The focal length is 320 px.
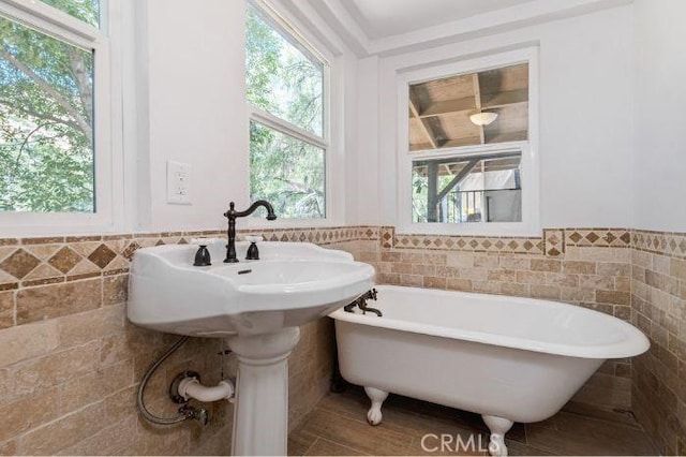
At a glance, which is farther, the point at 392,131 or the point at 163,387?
the point at 392,131

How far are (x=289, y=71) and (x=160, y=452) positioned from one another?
1941 millimetres

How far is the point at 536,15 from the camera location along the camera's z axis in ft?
6.42

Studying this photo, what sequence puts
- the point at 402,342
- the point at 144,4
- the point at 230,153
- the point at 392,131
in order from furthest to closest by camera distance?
the point at 392,131 > the point at 402,342 > the point at 230,153 > the point at 144,4

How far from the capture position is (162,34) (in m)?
1.08

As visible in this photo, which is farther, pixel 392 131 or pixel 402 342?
pixel 392 131

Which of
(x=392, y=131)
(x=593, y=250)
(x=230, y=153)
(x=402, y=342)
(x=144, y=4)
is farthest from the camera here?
(x=392, y=131)

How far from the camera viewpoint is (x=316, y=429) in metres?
1.70

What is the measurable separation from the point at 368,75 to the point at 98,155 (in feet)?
6.74

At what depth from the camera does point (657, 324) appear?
1.56 meters

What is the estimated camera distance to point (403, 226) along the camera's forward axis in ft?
8.25

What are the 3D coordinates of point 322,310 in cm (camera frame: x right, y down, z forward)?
(-6, 22, 86)

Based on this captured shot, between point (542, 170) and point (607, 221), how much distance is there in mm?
471

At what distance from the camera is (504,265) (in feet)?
7.07

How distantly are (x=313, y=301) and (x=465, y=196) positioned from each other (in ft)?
6.21

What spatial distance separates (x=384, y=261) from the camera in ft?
8.29

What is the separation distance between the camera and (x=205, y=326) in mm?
859

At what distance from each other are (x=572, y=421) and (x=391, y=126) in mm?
2225

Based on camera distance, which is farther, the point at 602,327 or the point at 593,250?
the point at 593,250

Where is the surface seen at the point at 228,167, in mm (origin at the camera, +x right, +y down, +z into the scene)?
(-492, -261, 1360)

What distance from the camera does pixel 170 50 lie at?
1105 mm

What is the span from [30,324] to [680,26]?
8.51ft

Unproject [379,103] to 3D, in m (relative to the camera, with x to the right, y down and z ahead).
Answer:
(0.30, -1.00, 2.53)
